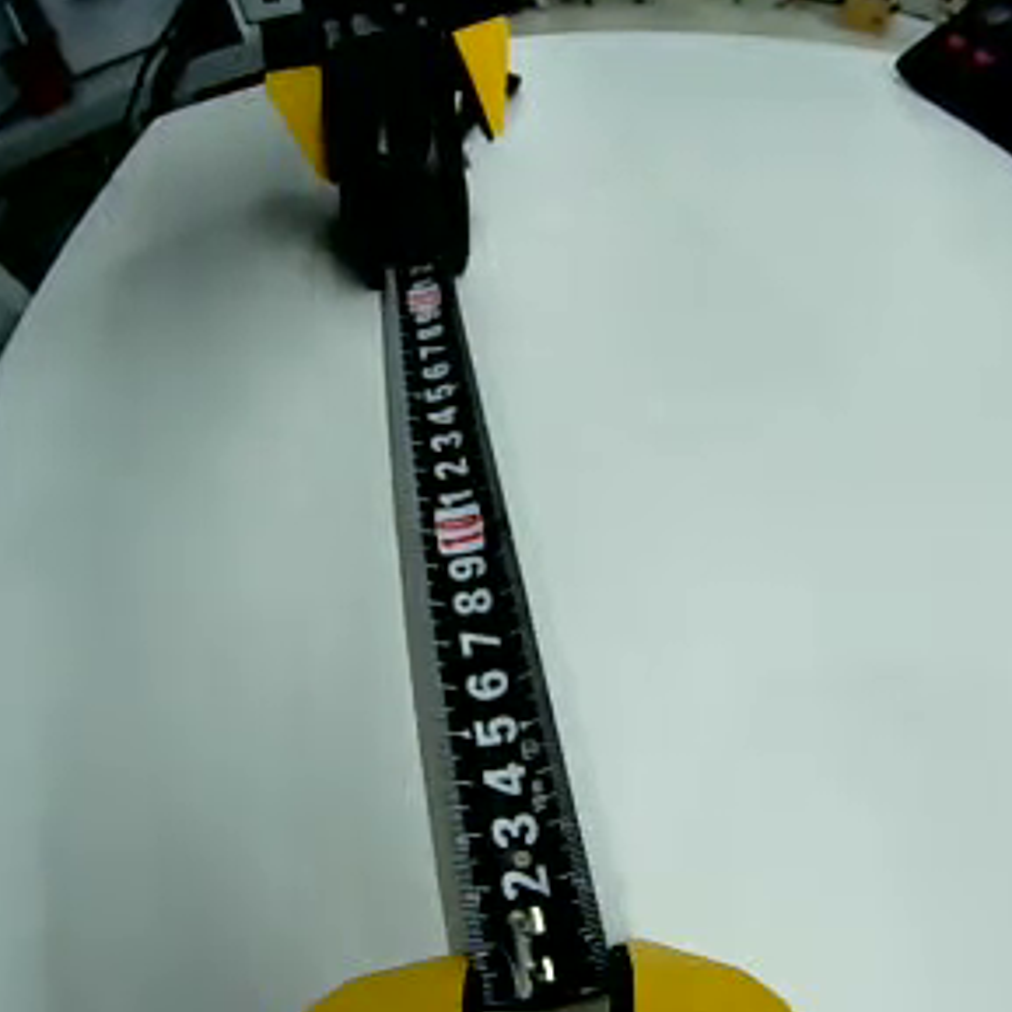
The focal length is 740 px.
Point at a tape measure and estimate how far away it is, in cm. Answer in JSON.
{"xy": [506, 807], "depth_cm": 13.3}
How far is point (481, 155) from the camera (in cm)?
30.3
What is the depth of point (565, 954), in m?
0.115
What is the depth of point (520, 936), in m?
0.117
